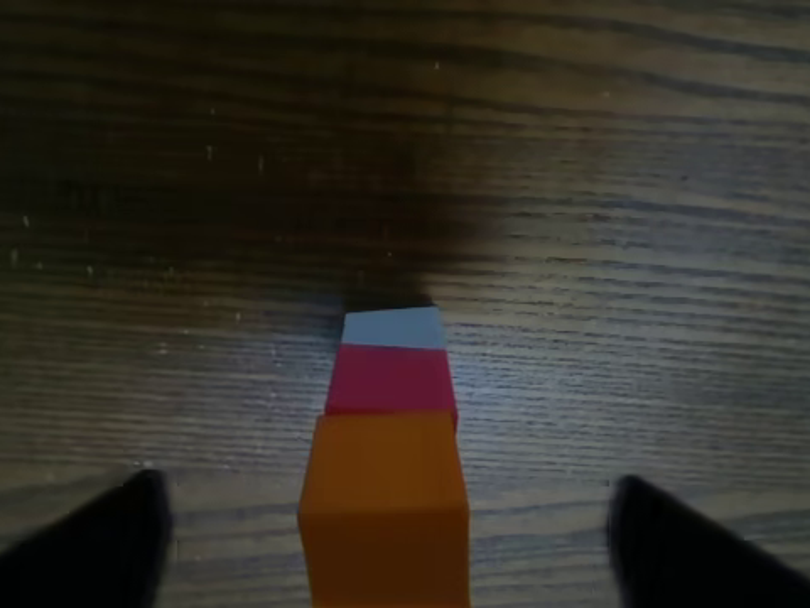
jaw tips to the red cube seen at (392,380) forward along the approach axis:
25 mm
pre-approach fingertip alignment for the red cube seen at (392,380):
Right by 0 mm, up by 10 mm
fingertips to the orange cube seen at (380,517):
17 mm
